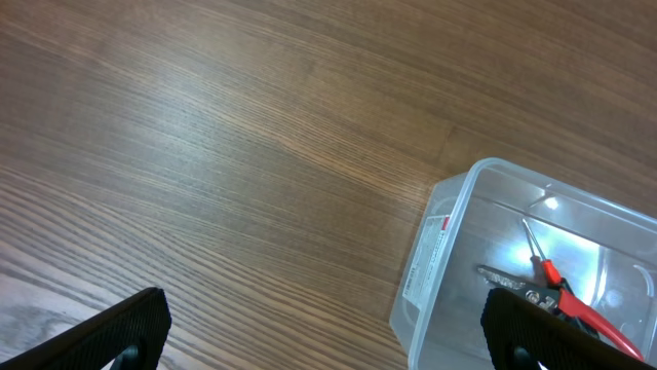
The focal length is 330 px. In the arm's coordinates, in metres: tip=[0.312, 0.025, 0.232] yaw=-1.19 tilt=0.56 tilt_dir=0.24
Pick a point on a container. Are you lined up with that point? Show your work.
Container: pixel (596, 236)
Where the gripper would land: (306, 241)
Error right in the picture: about 0.326 m
Error up in the picture: about 0.006 m
Picture right, in the arm's axes = (cos(yaw), sin(yaw)) = (cos(-1.19), sin(-1.19)) = (0.372, -0.928)
Picture up, in the arm's axes = (-sin(yaw), cos(yaw)) = (0.928, 0.372)
Move = error right * picture right + error up * picture up = 0.326 * (0.372, -0.928) + 0.006 * (0.928, 0.372) = (0.127, -0.300) m
Goal = tip + move = (0.312, 0.025) + (0.127, -0.300) = (0.439, -0.275) m
Distance to move = sqrt(0.127^2 + (-0.300)^2) = 0.326 m
Lined up (within 0.02 m)? 0.326 >= 0.02, so no
